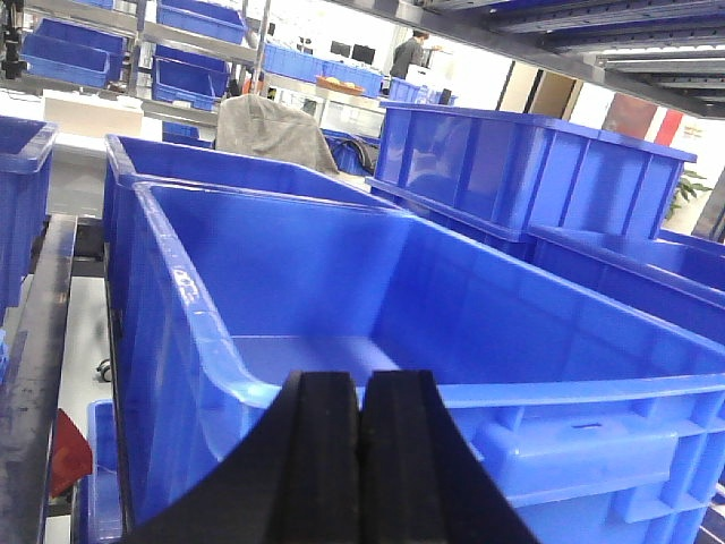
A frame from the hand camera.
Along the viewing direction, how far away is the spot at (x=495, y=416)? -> Roughly 9.3 in from the viewpoint.
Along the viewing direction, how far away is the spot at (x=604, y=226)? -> Roughly 32.6 in from the viewpoint.
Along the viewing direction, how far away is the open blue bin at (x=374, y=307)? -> Roughly 27.3 in from the viewpoint.
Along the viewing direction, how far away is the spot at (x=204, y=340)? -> Roughly 9.3 in from the viewpoint.
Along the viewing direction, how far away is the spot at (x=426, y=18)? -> Roughly 39.5 in from the viewpoint.
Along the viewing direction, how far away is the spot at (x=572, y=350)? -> Roughly 17.4 in from the viewpoint.
